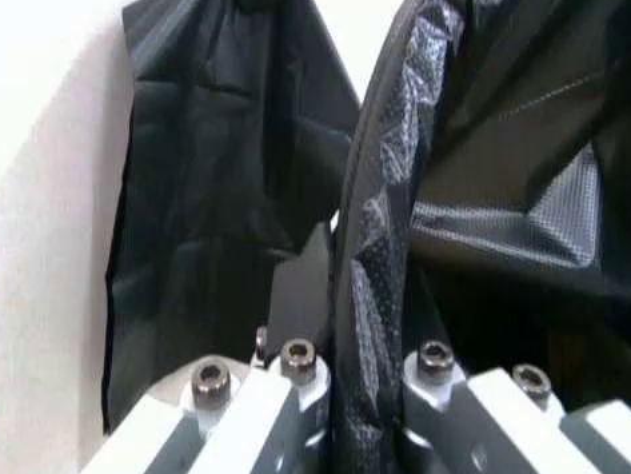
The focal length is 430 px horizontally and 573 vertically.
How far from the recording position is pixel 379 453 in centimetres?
9.0

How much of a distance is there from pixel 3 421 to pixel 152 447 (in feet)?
1.324

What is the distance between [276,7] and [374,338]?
39.9 cm

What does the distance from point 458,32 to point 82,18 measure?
33.2cm

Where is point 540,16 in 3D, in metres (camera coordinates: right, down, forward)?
(0.069, -0.051, 0.136)

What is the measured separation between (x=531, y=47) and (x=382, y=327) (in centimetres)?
9.4

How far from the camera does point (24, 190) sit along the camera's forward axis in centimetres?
34.0

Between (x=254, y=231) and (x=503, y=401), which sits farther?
(x=254, y=231)

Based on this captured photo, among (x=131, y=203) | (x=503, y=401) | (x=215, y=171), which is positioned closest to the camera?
(x=503, y=401)

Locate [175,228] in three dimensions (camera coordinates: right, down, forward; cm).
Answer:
(-13.2, -0.6, 40.4)

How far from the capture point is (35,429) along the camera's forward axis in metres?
0.393

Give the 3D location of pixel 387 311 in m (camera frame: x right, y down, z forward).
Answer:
(0.016, 0.012, 0.095)

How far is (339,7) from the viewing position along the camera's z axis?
0.518 metres

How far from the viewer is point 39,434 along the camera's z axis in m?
0.397

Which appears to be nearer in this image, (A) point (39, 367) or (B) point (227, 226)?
(A) point (39, 367)

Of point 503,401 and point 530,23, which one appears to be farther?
point 530,23

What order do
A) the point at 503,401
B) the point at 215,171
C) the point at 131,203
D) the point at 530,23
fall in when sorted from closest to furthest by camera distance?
the point at 503,401 → the point at 530,23 → the point at 131,203 → the point at 215,171

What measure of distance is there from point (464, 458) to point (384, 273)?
32 millimetres

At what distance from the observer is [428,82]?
0.105 m

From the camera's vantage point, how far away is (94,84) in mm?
358

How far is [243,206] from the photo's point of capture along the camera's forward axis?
1.563ft

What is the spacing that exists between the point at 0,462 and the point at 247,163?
1.035ft

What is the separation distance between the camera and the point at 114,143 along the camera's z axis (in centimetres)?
38.2
